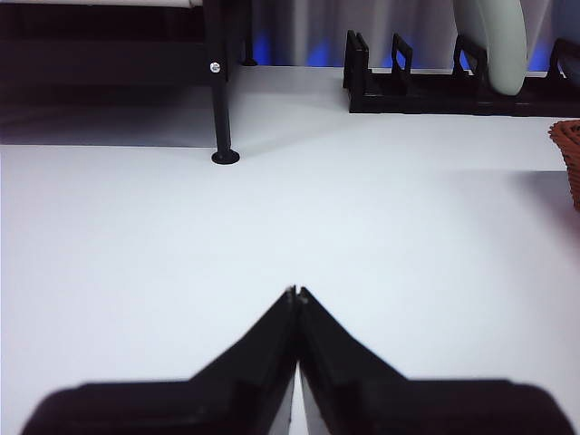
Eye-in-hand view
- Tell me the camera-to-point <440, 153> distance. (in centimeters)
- 44.8 centimeters
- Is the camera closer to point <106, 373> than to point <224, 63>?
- yes
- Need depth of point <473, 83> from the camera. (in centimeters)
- 54.7 centimeters
